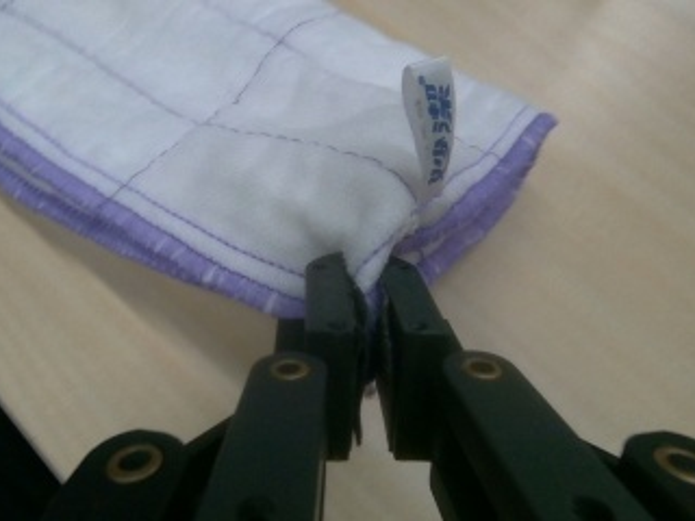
### which is nearer, the cloth at (179, 131) or the small white label at (428, 116)
small white label

### From the camera's viewpoint, is the point at (615, 168) closer in than the point at (187, 341)?
nope

### Which is nearer to the camera, would you say: the point at (352, 220) or the point at (168, 359)?
point at (352, 220)

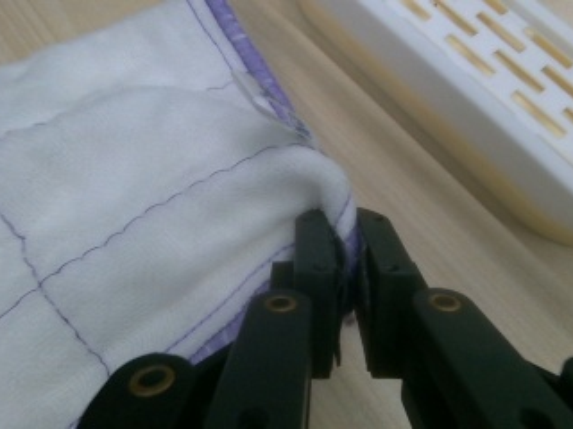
### which is nearer, the point at (147, 156) or the point at (568, 108)
point at (147, 156)

### From the camera's viewpoint, is the point at (509, 199) closer in than the point at (106, 174)?
nope

### Which is nearer to the camera, would you say: the point at (183, 58) or the point at (126, 340)?
point at (126, 340)

